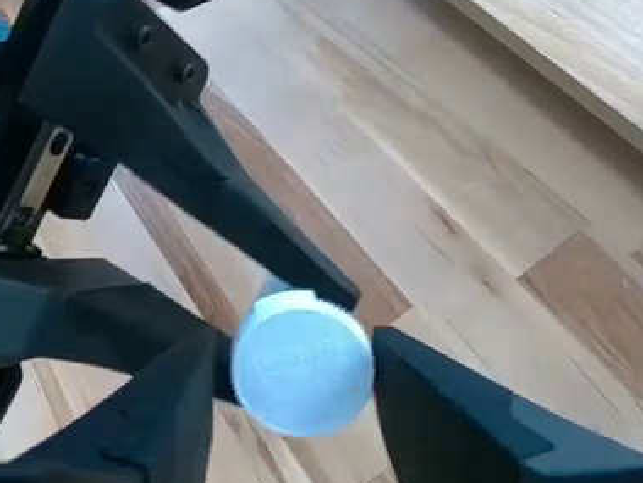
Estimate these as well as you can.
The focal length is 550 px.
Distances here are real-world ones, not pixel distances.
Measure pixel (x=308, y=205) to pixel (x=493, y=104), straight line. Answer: roughly 11.2 centimetres
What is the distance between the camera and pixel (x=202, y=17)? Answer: roughly 37.2 centimetres
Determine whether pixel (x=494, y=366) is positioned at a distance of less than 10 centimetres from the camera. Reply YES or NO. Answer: NO
